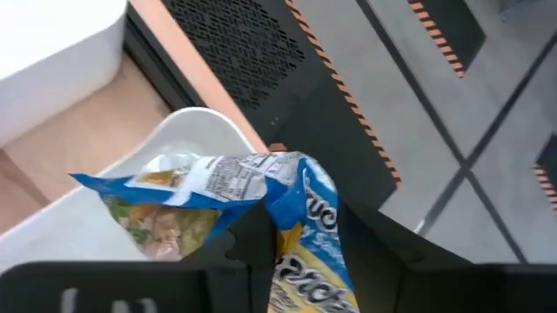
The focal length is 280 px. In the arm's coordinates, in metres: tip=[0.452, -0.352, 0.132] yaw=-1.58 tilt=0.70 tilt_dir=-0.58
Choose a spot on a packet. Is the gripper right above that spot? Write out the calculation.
Packet: pixel (163, 199)
Where the gripper would land: (309, 205)
Error right in the picture ≈ -0.052 m
Error up in the picture ≈ 0.003 m
Picture right, in the arm's axes = (cos(yaw), sin(yaw)) = (cos(-1.58), sin(-1.58)) = (-0.009, -1.000)
Picture up, in the arm's axes = (-sin(yaw), cos(yaw)) = (1.000, -0.009)
Move = error right * picture right + error up * picture up = -0.052 * (-0.009, -1.000) + 0.003 * (1.000, -0.009) = (0.003, 0.052) m
Goal = tip + move = (0.452, -0.352) + (0.003, 0.052) = (0.455, -0.300) m
Length of the move = sqrt(0.003^2 + 0.052^2) = 0.052 m
Lined up (within 0.02 m)? 0.052 >= 0.02, so no
